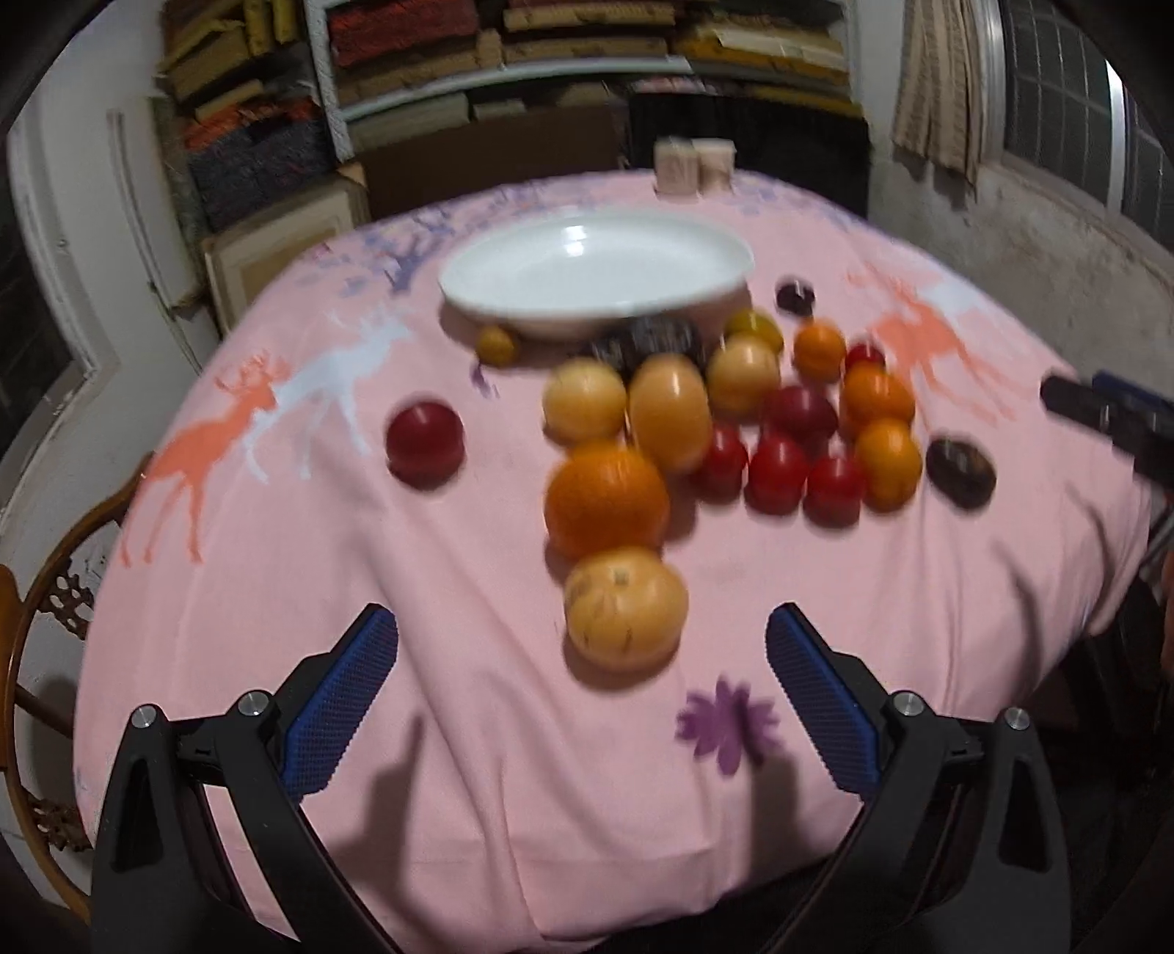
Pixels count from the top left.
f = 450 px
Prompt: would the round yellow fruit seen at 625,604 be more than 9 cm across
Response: no

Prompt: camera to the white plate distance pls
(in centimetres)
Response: Maybe 36.6 cm.

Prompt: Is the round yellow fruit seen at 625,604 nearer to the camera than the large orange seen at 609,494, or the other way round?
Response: The round yellow fruit is nearer the lens.

